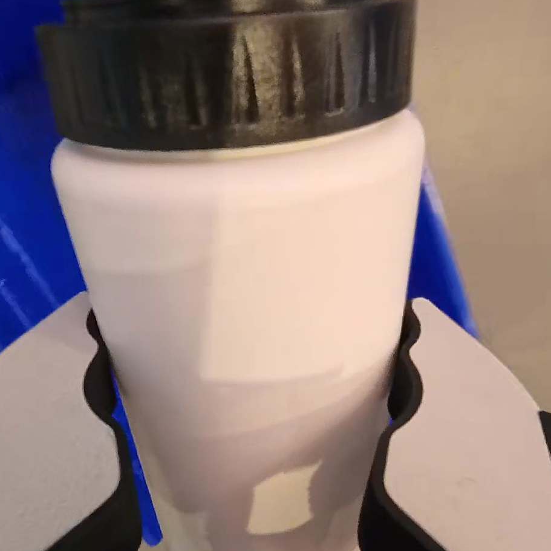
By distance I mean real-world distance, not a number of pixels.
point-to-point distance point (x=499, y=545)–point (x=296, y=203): 5.5 cm
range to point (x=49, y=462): 7.2 cm
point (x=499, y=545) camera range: 6.3 cm
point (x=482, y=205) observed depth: 30.4 cm
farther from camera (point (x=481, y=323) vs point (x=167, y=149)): point (x=481, y=323)
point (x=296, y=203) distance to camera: 7.3 cm
